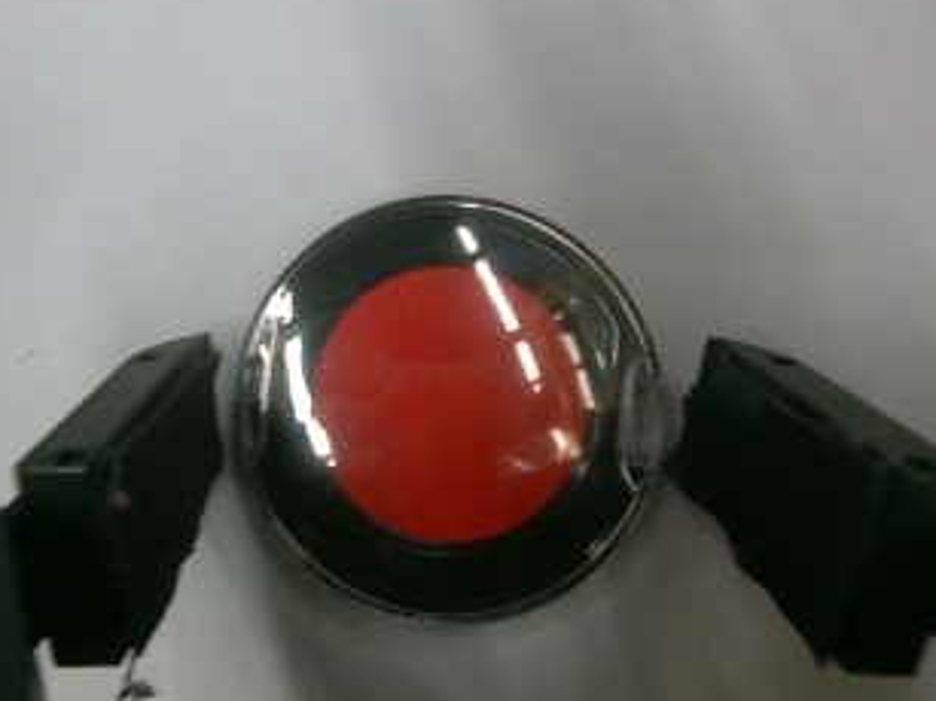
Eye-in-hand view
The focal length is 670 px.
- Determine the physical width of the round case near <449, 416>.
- 6.2 cm.
